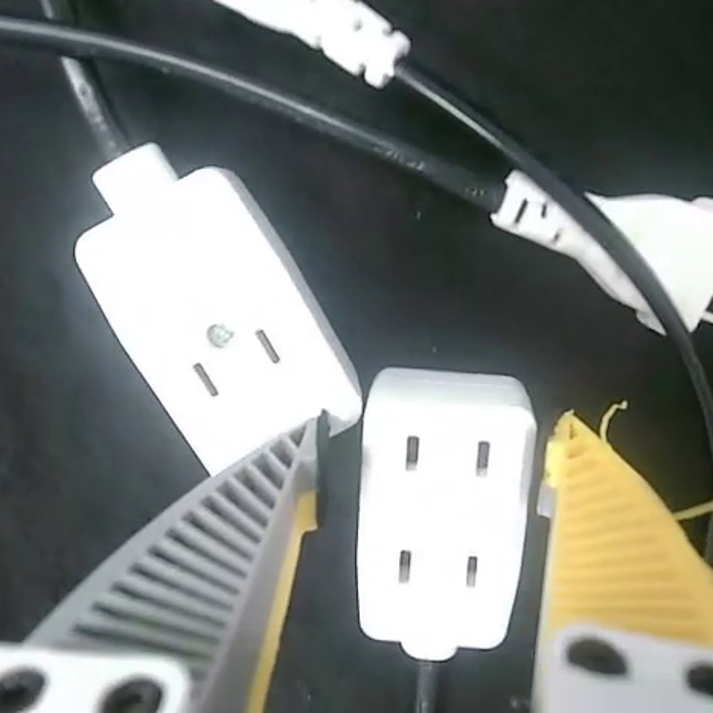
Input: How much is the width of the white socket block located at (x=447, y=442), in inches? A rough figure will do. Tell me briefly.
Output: To fit around the white socket block located at (x=447, y=442), the fingers should spread 1 in.
